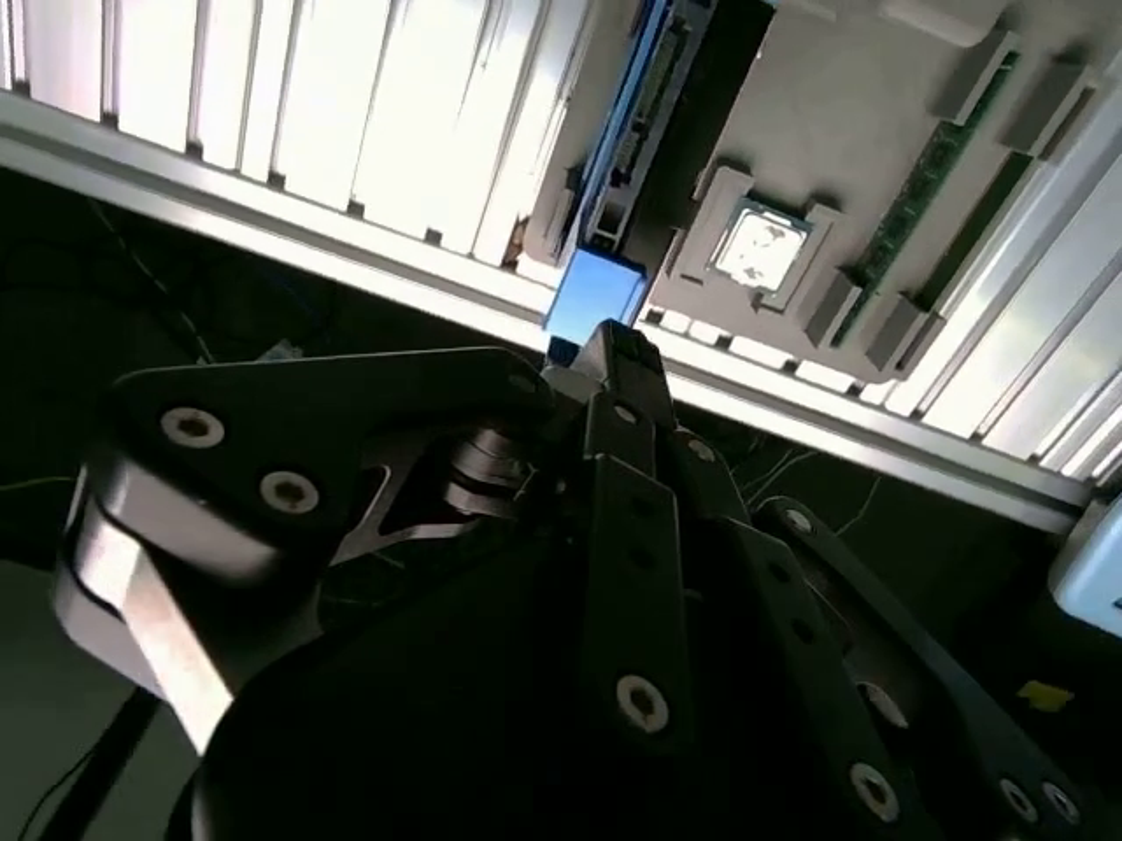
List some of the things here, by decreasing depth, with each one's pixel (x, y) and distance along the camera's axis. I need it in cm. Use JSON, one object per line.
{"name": "silver CPU chip", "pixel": [759, 246], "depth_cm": 32.5}
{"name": "green RAM stick", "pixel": [947, 142], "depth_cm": 29.9}

